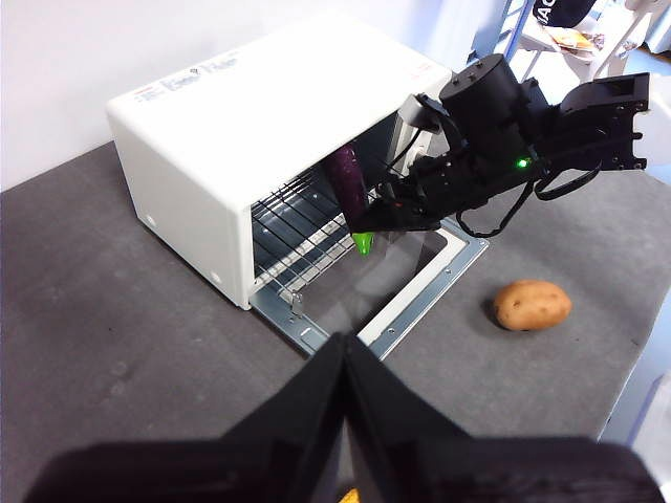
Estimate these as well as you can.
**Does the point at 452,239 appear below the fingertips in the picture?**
No.

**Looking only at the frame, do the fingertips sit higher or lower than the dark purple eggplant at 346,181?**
In the frame, the fingertips appear lower than the dark purple eggplant at 346,181.

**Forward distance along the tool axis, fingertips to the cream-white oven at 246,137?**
I'd say 37.9 centimetres.

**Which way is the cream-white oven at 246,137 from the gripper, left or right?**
Looks like left.

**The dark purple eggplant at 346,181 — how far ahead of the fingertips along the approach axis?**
43.8 centimetres in the pointing direction.

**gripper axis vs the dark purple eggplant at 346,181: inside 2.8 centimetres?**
No.

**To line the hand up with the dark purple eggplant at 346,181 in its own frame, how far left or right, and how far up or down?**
The gripper should go 0.2 centimetres to the right and 4.5 centimetres down.

